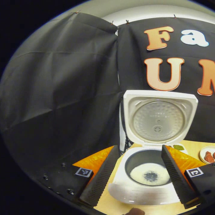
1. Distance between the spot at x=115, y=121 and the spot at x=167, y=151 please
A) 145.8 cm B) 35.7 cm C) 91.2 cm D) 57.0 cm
C)
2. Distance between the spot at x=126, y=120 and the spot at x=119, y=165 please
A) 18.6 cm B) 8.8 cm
A)
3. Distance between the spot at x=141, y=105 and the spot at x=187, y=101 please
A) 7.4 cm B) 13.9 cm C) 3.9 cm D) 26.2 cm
B)
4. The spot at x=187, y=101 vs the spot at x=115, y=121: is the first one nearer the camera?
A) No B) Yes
B)
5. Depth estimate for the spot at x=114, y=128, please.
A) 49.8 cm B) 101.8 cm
B)
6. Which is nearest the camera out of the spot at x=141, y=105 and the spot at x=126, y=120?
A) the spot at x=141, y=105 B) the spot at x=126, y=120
A)
